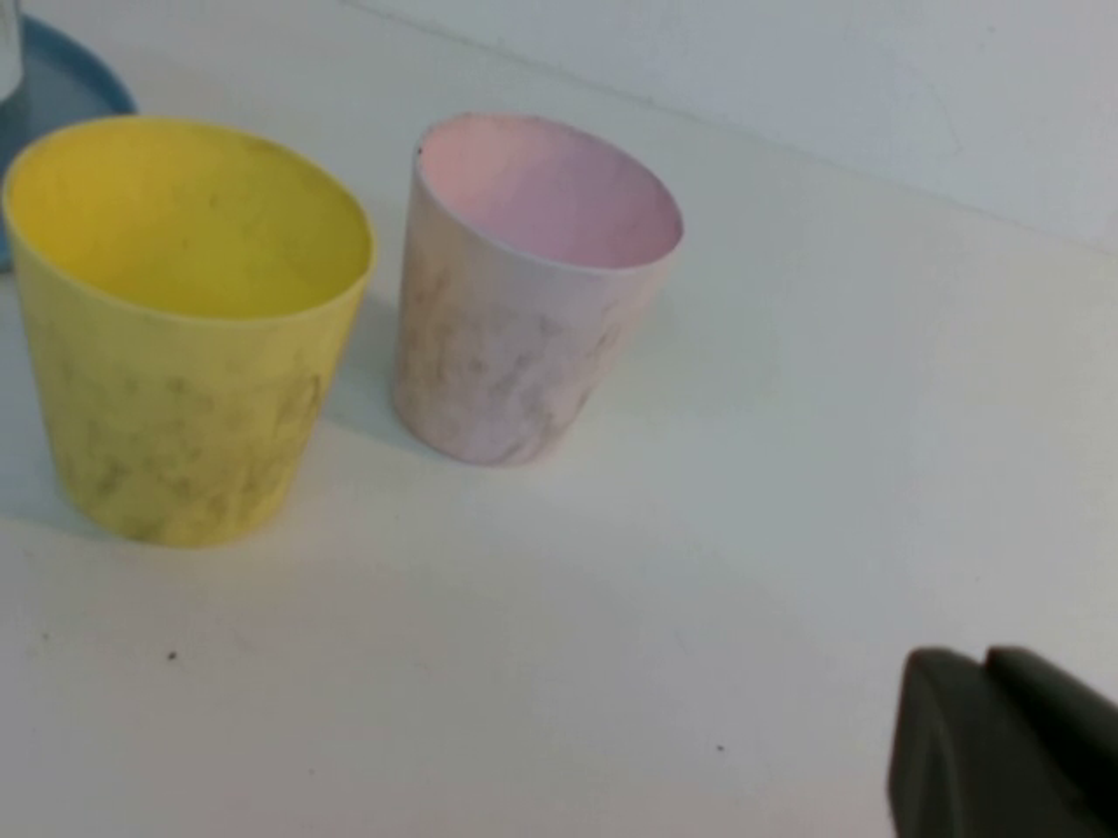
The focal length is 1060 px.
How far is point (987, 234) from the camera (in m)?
0.678
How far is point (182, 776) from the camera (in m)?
0.272
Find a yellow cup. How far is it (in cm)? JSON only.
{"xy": [177, 334], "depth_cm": 24.3}
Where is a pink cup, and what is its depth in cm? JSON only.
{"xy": [526, 288], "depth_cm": 31.1}
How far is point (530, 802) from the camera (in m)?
0.297
